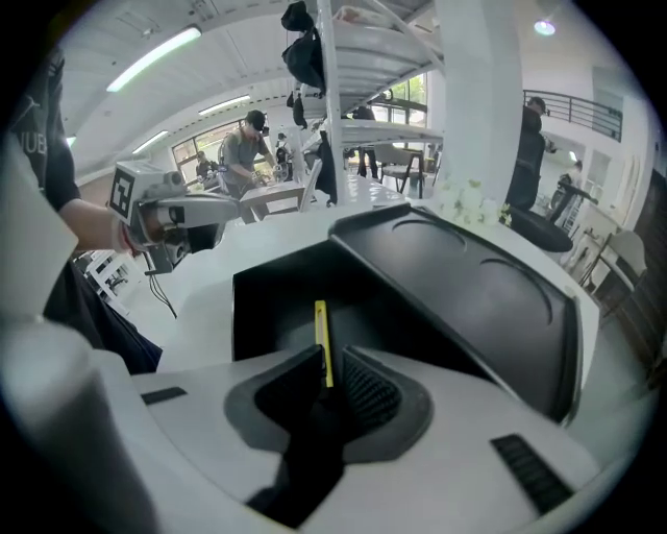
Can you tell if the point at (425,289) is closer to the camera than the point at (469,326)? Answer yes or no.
no
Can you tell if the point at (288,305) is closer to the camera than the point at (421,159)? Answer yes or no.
yes
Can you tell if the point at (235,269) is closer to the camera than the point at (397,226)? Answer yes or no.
no
